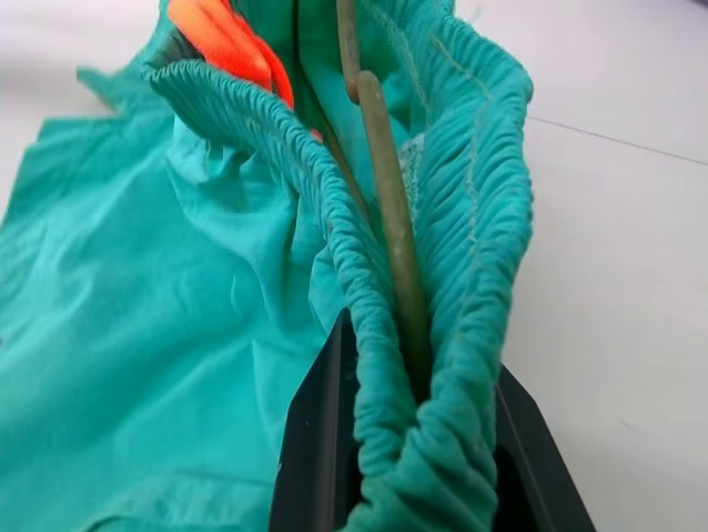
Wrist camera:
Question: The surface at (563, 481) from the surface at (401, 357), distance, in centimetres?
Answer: 2.8 centimetres

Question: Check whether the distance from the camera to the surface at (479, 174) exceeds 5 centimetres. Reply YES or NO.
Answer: YES

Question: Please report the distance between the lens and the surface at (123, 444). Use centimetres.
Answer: 16.1 centimetres

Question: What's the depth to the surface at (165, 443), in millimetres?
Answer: 159 millimetres

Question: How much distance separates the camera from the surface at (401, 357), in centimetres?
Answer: 6.6 centimetres

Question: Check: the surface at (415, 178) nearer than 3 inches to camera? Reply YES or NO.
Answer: NO

